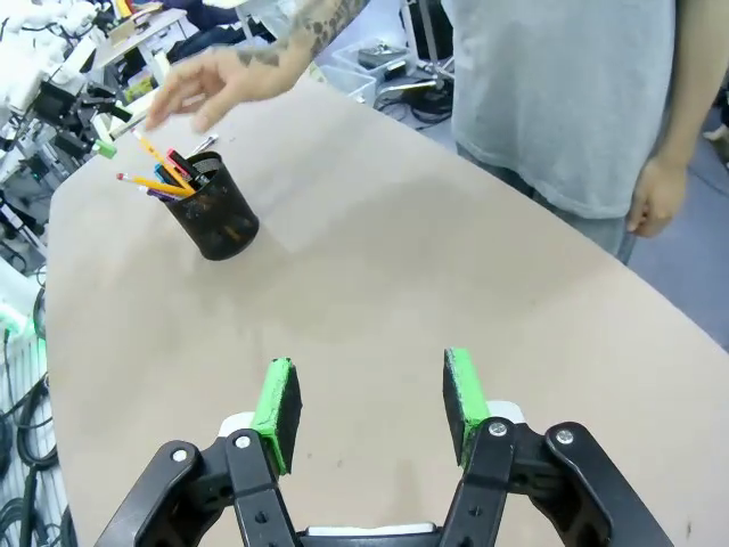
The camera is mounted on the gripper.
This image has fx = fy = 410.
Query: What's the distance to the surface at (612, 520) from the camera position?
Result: Depth: 6.5 centimeters.
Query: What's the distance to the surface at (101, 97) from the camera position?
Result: Depth: 52.2 centimeters.
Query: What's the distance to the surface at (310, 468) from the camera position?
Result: Depth: 29.8 centimeters.
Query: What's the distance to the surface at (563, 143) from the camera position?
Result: Depth: 44.7 centimeters.
